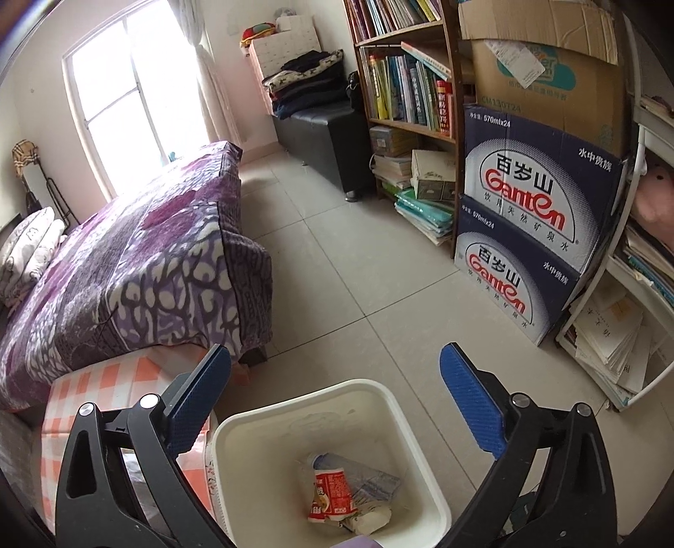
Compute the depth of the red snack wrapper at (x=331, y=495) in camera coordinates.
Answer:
Close to 293 millimeters.
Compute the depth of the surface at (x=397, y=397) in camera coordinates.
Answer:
Close to 491 millimeters.
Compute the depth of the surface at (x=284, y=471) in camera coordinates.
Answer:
Close to 349 millimeters.
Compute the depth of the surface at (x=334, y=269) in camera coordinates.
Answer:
Close to 819 millimeters.
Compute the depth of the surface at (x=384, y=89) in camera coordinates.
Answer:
Close to 703 millimeters.
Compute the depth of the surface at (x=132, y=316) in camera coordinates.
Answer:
Close to 371 millimeters.
